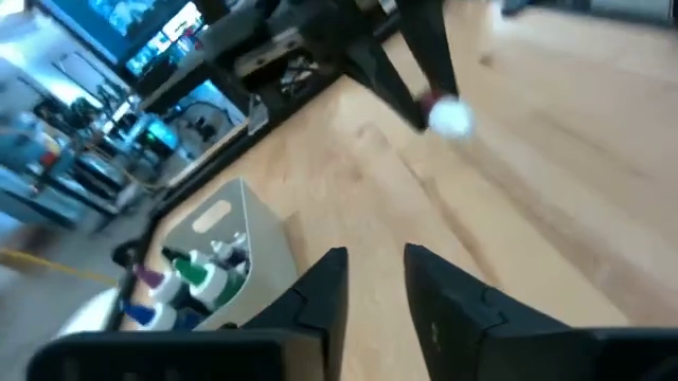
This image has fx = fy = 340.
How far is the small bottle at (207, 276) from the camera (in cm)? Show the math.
Real size ≈ 2.7 cm
Edge pixels: (197, 297), (213, 264)
Apparent size = √((213 - 197)² + (297 - 264)²) = 37 px
Depth = focal length · real size / apparent size = 340 · 2.7 / 37 = 24.8 cm
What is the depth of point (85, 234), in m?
4.166
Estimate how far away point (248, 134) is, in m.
0.683
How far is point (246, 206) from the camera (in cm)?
34.5
